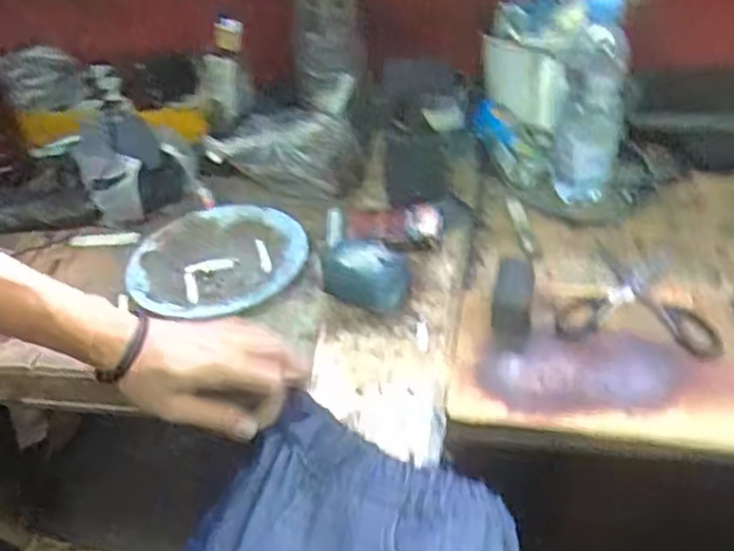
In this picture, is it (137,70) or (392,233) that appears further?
(137,70)

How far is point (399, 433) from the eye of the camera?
649mm

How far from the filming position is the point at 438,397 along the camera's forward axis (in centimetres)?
66.4

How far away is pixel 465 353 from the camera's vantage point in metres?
0.701

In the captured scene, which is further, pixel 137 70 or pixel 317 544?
pixel 137 70

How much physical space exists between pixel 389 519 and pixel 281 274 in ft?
1.089

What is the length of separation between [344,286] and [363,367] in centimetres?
9.6

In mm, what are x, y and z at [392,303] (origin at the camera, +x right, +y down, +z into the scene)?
(25, 27, 742)

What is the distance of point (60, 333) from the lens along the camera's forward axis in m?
0.540

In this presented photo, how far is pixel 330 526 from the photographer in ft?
1.809

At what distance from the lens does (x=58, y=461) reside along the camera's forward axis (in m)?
1.538

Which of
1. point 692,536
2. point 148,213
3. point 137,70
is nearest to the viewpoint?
point 148,213

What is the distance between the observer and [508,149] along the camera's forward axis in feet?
2.906

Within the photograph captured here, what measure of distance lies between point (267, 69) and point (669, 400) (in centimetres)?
68.9

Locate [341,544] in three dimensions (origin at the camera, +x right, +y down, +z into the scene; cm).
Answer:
(-1.8, 19.1, 54.0)

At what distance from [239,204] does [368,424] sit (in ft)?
1.131

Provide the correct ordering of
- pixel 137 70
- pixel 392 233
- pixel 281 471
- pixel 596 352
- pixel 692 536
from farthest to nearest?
pixel 692 536 → pixel 137 70 → pixel 392 233 → pixel 596 352 → pixel 281 471

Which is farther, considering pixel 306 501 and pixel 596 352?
pixel 596 352

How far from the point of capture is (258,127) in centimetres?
94.7

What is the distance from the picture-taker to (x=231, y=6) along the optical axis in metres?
1.002

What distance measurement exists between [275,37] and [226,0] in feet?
0.273

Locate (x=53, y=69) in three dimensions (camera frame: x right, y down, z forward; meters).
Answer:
(-0.435, -0.286, 1.054)

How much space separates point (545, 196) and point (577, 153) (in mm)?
66
